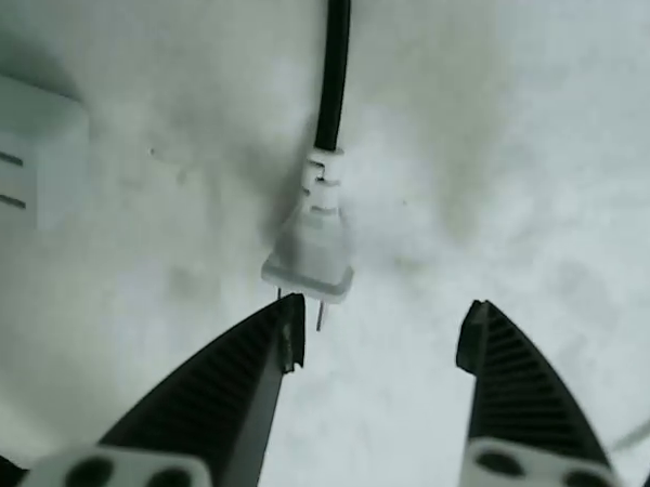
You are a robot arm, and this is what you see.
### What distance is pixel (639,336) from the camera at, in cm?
14.9

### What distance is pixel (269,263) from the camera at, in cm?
14.7

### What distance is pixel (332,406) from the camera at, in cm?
18.8

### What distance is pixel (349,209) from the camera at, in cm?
13.5

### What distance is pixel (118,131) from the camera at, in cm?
12.9

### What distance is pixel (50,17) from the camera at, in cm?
11.4

